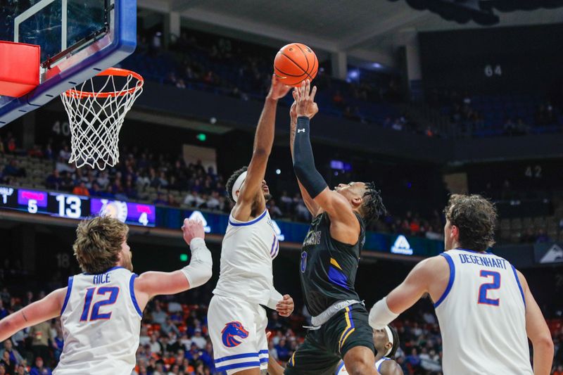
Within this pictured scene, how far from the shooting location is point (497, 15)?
93.4 feet

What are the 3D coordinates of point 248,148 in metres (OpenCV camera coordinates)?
(-1.10, -1.31, 25.56)

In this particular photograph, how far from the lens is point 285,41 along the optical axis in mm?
28828

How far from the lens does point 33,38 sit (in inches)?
256

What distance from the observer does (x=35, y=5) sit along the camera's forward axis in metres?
6.60

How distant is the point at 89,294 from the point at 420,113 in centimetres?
2620

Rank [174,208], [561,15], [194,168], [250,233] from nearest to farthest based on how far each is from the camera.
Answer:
[250,233], [174,208], [194,168], [561,15]

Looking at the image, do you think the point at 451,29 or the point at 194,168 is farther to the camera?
the point at 451,29

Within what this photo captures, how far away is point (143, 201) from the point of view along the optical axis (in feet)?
60.8

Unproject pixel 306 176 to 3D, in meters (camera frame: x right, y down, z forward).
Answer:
(0.17, -0.07, 5.02)

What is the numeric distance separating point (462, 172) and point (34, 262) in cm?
1701

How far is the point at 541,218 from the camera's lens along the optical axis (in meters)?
27.5

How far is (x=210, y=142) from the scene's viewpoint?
26.2m

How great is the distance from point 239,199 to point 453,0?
21022 millimetres

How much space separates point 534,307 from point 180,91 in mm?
19386

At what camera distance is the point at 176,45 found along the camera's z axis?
25.2 m

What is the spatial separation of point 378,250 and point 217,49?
31.9 feet

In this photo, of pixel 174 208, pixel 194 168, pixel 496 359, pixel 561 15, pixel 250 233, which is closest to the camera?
pixel 496 359

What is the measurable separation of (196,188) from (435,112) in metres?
11.8

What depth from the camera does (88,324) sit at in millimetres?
4000

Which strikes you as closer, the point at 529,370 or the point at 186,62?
the point at 529,370

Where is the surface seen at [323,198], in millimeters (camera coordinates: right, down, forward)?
(280, 71, 5059)

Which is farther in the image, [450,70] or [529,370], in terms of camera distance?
[450,70]
